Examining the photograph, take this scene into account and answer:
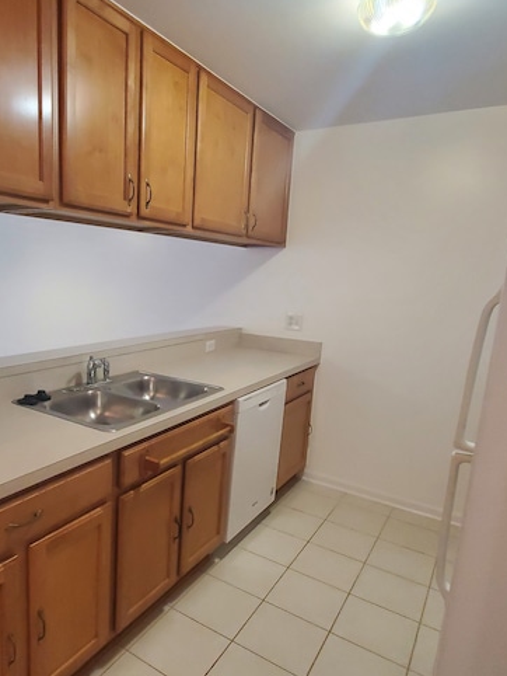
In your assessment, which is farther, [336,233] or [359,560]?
[336,233]

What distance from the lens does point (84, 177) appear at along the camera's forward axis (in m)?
1.58

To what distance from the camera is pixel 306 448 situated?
10.4 ft

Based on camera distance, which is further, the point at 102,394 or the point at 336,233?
the point at 336,233

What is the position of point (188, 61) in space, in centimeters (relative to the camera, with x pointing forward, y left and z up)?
(204, 31, 122)

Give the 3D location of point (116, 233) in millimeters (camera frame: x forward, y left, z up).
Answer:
(3519, 1112, 821)

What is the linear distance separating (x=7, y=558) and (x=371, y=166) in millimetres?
2745

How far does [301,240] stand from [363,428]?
129 cm

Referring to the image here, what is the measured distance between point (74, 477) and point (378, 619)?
152 cm

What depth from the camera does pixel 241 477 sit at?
2.27m

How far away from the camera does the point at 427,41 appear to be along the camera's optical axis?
1.94 meters

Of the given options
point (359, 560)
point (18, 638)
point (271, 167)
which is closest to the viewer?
point (18, 638)

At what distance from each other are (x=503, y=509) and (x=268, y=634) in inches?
61.6

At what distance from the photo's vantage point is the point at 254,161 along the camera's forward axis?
8.70 ft

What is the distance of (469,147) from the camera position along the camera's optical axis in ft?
8.76

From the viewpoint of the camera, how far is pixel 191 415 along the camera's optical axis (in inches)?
71.0

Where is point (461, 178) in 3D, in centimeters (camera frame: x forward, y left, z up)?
(269, -109, 85)

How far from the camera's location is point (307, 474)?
127 inches

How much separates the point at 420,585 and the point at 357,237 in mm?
1940

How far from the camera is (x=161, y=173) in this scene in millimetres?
1958

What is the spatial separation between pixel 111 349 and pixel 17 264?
91.4 inches

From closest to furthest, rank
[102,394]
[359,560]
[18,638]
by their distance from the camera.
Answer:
[18,638] < [102,394] < [359,560]
